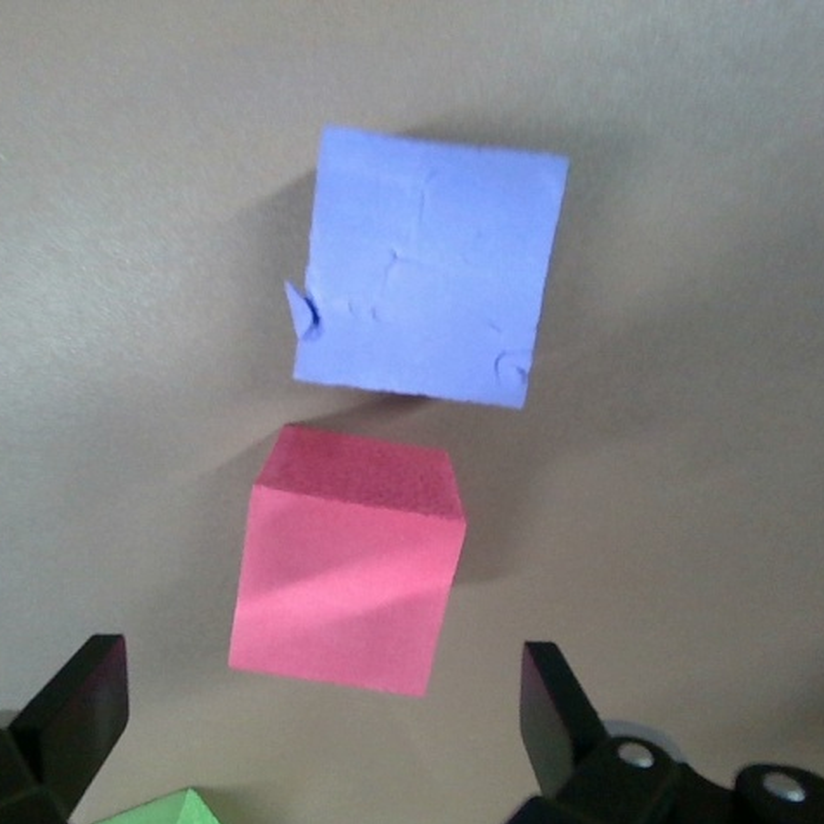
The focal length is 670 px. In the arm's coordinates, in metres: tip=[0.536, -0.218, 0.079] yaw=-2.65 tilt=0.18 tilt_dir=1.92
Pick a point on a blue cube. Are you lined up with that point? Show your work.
Blue cube: pixel (433, 234)
Spot straight below the gripper: (333, 614)
Error right in the image ~ 0.028 m
Error up in the image ~ 0.103 m
Image right, in the arm's axes = (cos(yaw), sin(yaw)) = (cos(-2.65), sin(-2.65)) = (-0.882, -0.472)
Image up, in the arm's axes = (-sin(yaw), cos(yaw)) = (0.472, -0.882)
Move = error right * image right + error up * image up = 0.028 * (-0.882, -0.472) + 0.103 * (0.472, -0.882) = (0.024, -0.104) m
Goal = tip + move = (0.536, -0.218) + (0.024, -0.104) = (0.560, -0.322) m
Length of the move = sqrt(0.024**2 + (-0.104)**2) = 0.107 m
Lined up (within 0.02 m)? 0.107 >= 0.02, so no
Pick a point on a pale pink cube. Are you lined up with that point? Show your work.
Pale pink cube: pixel (355, 523)
Spot straight below the gripper: (333, 614)
Error right in the image ~ 0.007 m
Error up in the image ~ 0.028 m
Image right, in the arm's axes = (cos(yaw), sin(yaw)) = (cos(-2.65), sin(-2.65)) = (-0.882, -0.472)
Image up, in the arm's axes = (-sin(yaw), cos(yaw)) = (0.472, -0.882)
Move = error right * image right + error up * image up = 0.007 * (-0.882, -0.472) + 0.028 * (0.472, -0.882) = (0.007, -0.028) m
Goal = tip + move = (0.536, -0.218) + (0.007, -0.028) = (0.543, -0.246) m
Length of the move = sqrt(0.007**2 + (-0.028)**2) = 0.029 m
Lined up (within 0.02 m)? 0.029 >= 0.02, so no
